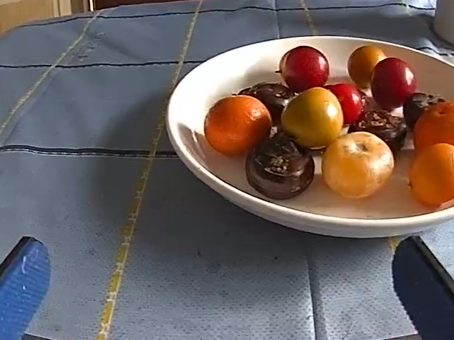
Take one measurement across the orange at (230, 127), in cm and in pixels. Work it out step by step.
True size ≈ 4.3 cm
Edge pixels: (209, 144), (262, 103)
Apparent size = √((262 - 209)² + (144 - 103)²) = 67 px
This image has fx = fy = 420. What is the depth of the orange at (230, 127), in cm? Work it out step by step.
Depth = focal length × true size / apparent size = 420 × 4.3 / 67 = 27.0 cm
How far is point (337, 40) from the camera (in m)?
0.40
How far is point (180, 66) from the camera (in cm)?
44.5
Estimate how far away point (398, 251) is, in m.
0.11
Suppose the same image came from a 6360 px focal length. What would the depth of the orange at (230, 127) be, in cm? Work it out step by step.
Depth = focal length × true size / apparent size = 6360 × 4.3 / 67 = 408.2 cm
